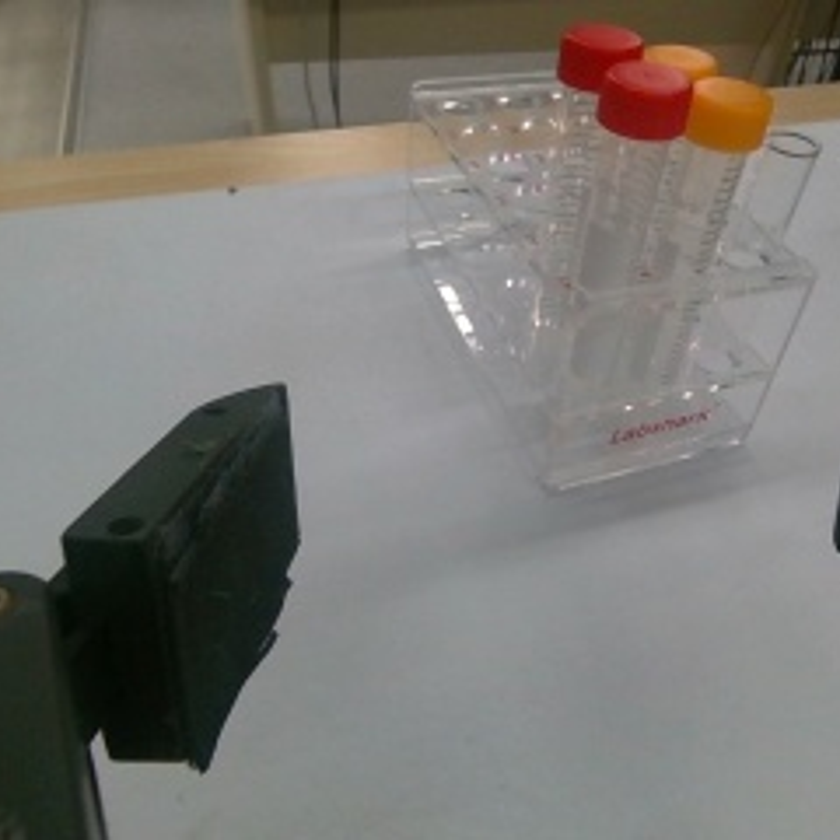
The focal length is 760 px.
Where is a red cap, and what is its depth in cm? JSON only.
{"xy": [645, 89], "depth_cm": 16.7}
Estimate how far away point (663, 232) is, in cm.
20.7
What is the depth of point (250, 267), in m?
0.328
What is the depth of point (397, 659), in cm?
20.2
